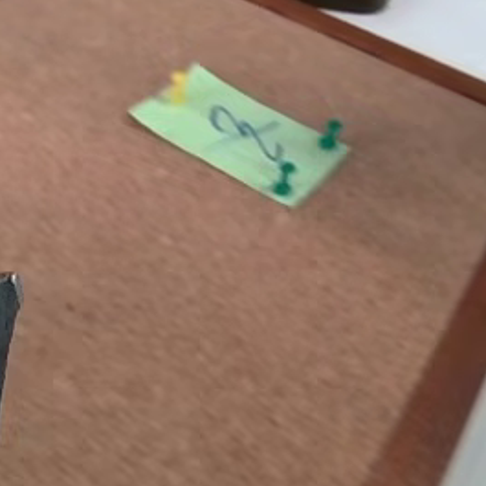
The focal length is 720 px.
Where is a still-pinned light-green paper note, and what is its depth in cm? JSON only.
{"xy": [222, 127], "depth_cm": 30.6}
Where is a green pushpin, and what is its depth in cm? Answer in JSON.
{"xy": [283, 187], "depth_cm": 28.0}
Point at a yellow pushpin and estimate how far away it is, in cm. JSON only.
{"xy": [176, 96], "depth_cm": 31.5}
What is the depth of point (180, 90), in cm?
31.9
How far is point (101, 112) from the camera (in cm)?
30.1
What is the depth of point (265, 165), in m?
0.291
